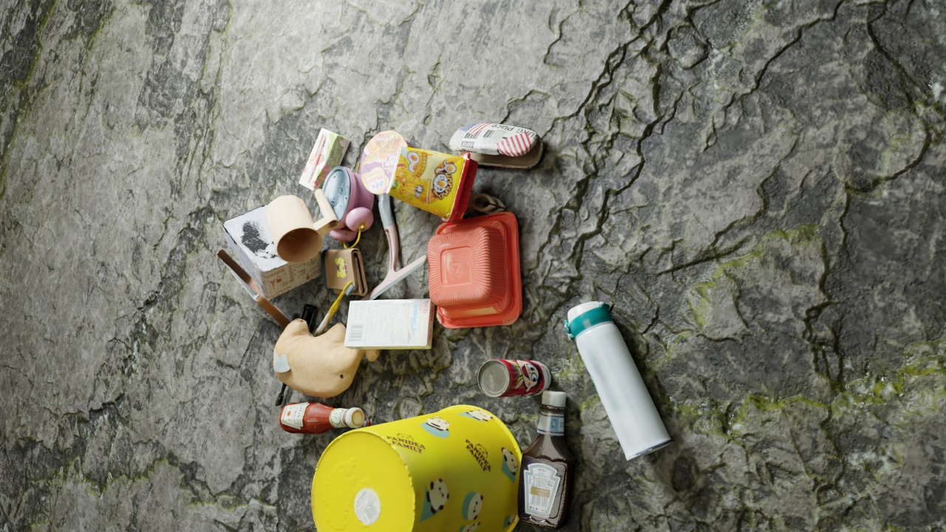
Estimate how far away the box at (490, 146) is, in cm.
111.1
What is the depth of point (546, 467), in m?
0.983
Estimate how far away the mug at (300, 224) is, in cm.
124.6
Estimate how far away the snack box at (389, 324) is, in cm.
117.9
